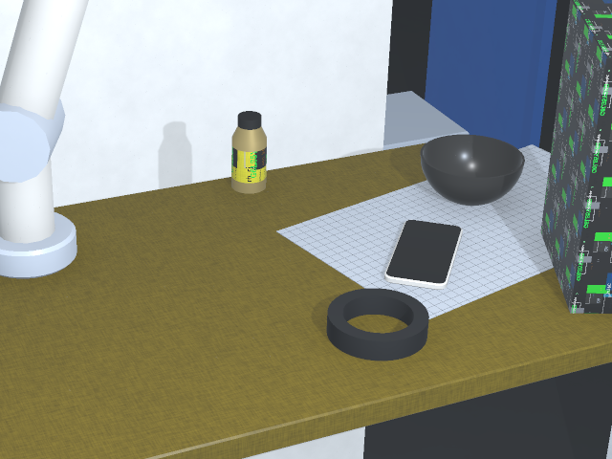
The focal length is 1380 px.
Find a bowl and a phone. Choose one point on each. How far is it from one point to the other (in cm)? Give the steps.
Bowl: at (471, 163), depth ≈ 180.5 cm
Phone: at (424, 254), depth ≈ 161.0 cm
Offset across the image ≈ 14.0 cm
Depth offset = 180.5 − 161.0 = 19.5 cm
Straight-line distance = √(offset across the image² + depth offset²) = √(14.0² + 19.5²) = 24.0 cm
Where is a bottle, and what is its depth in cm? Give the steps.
Position in the image: (249, 154)
Opposite edges: (249, 111), (249, 193)
Size in the image = 193 − 111 = 82 px
Real size ≈ 10.5 cm
Distance from the camera = focal length × real size / size in the image = 1380 × 10.5 / 82 = 176.7 cm
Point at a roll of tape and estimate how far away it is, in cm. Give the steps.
Position in the image: (377, 341)
Opposite edges: (327, 324), (427, 324)
Size in the image = 427 − 327 = 100 px
Real size ≈ 10.5 cm
Distance from the camera = focal length × real size / size in the image = 1380 × 10.5 / 100 = 144.9 cm
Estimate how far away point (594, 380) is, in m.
2.942
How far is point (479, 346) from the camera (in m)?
1.455
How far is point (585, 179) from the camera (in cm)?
145.8
